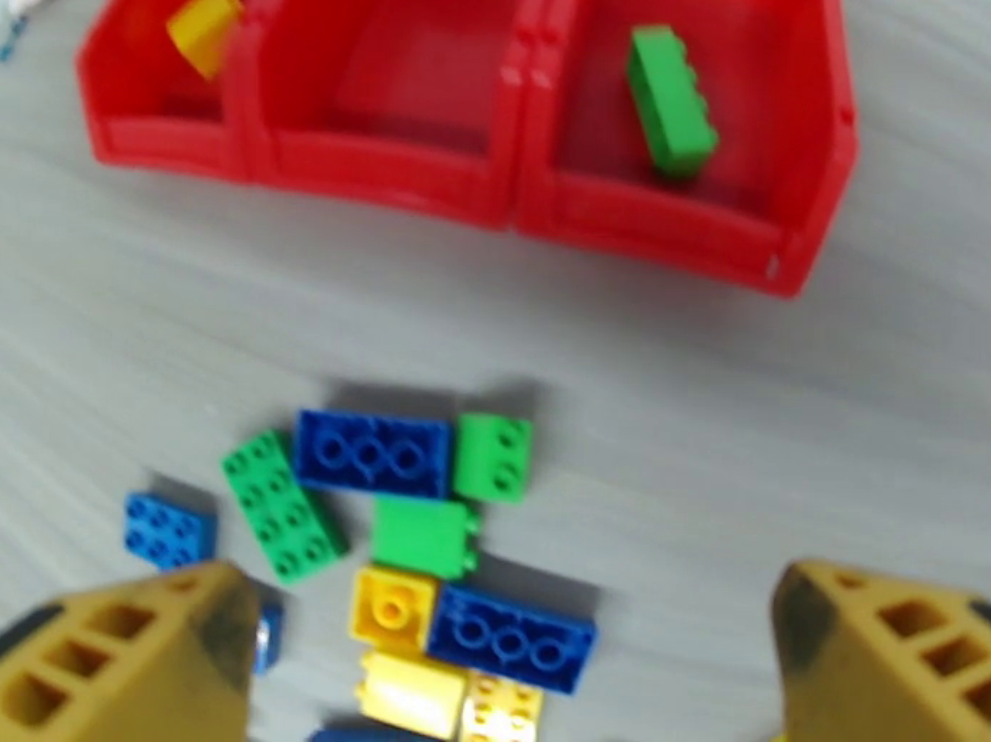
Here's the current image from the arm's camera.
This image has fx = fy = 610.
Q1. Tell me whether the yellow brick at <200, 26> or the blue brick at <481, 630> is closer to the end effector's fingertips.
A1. The blue brick

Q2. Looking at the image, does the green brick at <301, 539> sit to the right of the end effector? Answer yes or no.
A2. No

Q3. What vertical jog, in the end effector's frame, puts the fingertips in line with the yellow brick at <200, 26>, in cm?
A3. 10.0 cm up

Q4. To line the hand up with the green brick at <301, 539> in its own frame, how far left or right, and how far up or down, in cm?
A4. 9.5 cm left, then 10.5 cm down

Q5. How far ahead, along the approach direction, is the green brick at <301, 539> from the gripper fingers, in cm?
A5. 9.9 cm

